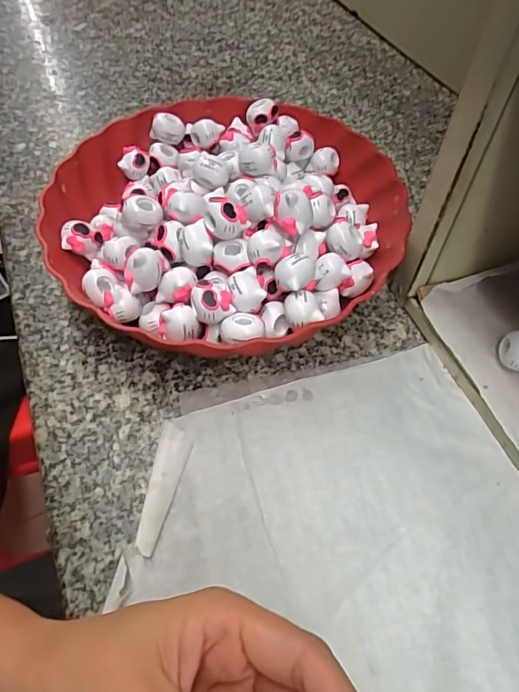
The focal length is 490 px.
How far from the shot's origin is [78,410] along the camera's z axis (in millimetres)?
293

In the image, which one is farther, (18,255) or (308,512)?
(18,255)

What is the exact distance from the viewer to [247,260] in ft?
0.94

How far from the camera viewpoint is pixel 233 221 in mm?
278

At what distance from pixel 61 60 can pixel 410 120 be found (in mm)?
385

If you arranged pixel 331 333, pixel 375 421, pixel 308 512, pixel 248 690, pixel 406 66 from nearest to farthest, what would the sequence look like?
1. pixel 248 690
2. pixel 308 512
3. pixel 375 421
4. pixel 331 333
5. pixel 406 66

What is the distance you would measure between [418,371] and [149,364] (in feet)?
0.56

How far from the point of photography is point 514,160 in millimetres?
251

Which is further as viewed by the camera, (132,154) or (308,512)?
(132,154)

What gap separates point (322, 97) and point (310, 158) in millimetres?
157

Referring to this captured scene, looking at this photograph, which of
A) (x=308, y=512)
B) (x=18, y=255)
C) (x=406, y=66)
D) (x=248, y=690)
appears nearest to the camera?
(x=248, y=690)

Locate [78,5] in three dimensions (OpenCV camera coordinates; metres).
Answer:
(-0.234, -0.440, 0.631)

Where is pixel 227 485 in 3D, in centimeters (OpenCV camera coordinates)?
(-1.7, 7.5, 26.2)

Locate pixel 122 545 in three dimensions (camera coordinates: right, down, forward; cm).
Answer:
(-6.9, 10.1, 24.7)

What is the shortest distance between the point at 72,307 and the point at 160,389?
3.69 inches

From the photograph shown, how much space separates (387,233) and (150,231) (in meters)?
0.16

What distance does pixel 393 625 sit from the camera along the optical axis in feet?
0.74

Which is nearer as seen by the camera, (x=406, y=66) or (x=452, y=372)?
(x=452, y=372)

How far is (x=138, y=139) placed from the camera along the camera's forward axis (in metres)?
0.39

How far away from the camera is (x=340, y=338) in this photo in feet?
1.06

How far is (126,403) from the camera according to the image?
295 mm

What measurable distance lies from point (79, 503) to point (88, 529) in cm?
1.5

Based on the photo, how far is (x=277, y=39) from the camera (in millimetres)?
565
